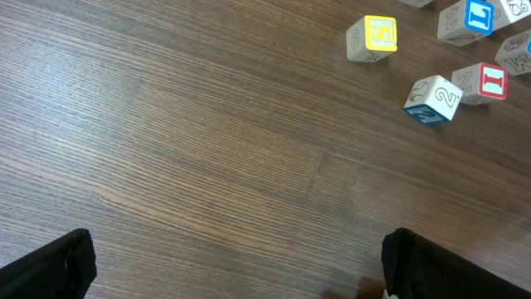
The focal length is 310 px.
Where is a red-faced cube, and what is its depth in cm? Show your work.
Position in the image: (482, 79)
Endpoints: (477, 64), (483, 102)
Size in the image = sqrt((483 - 477)^2 + (102 - 64)^2) = 38 px
Real size ≈ 3.5 cm
Distance = focal length * real size / size in the image = 310 * 3.5 / 38 = 28.6 cm
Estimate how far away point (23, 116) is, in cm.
22.5
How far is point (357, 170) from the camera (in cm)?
27.3
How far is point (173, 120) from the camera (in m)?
0.25
